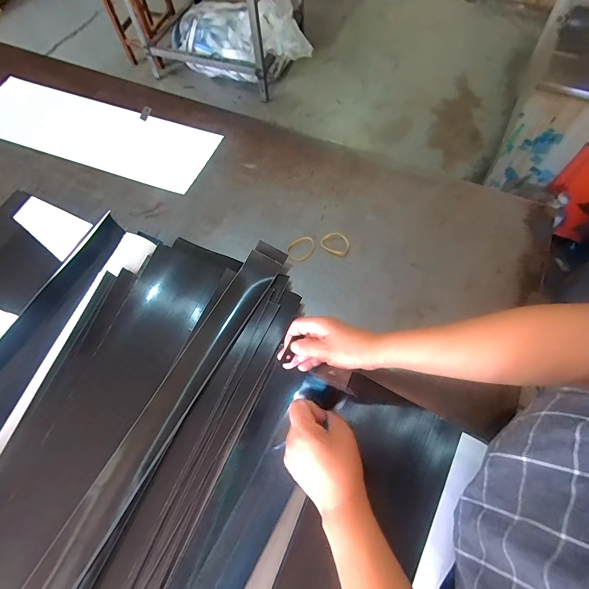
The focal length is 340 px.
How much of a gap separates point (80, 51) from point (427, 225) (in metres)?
2.56

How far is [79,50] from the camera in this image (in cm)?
209.8

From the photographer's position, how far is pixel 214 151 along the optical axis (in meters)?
0.70

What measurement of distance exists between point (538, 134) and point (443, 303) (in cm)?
97.4

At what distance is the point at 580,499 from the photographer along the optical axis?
20.8cm

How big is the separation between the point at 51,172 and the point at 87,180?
7.6 cm

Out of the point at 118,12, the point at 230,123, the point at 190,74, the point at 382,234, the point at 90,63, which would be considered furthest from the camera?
the point at 90,63

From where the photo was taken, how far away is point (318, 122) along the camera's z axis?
1813mm

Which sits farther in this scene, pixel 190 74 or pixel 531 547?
pixel 190 74

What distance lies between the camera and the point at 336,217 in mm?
618

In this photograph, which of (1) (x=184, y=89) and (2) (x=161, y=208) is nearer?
(2) (x=161, y=208)

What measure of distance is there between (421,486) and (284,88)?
5.971 feet

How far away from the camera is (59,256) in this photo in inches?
22.78

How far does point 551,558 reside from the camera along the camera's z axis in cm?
19.8

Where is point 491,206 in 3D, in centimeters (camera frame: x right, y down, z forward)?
(34.7, -15.5, 59.9)

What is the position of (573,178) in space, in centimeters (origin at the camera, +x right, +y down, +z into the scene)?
(96.0, -40.0, 117.3)

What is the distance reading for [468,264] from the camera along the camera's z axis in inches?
22.30

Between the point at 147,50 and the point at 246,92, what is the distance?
1.772ft

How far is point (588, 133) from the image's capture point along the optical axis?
40.92 inches

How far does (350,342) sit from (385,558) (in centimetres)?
21.2

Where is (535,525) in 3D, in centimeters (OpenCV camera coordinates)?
(15.4, 14.7, 21.7)

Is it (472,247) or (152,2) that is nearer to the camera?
(472,247)

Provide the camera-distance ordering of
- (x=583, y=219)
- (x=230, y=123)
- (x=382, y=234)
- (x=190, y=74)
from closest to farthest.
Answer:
(x=382, y=234), (x=230, y=123), (x=583, y=219), (x=190, y=74)
